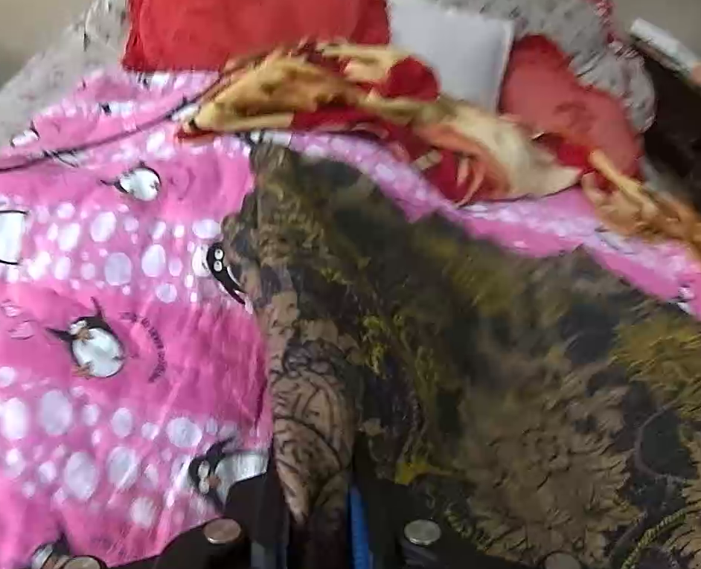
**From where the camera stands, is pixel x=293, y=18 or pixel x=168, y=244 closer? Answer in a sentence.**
Pretty sure it's pixel x=168, y=244.

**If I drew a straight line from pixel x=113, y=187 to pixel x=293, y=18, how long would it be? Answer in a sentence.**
I get 493 millimetres.

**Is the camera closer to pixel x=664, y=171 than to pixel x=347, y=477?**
No.

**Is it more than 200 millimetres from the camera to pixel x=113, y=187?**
Yes.

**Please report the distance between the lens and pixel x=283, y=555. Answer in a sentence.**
That's 69 millimetres.

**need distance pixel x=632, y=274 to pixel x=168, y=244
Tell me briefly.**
Estimated: 433 millimetres.

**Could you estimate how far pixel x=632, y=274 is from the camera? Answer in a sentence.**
That's 410 millimetres.

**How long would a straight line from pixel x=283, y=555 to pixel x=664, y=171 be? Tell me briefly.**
Best guess: 1501 millimetres.

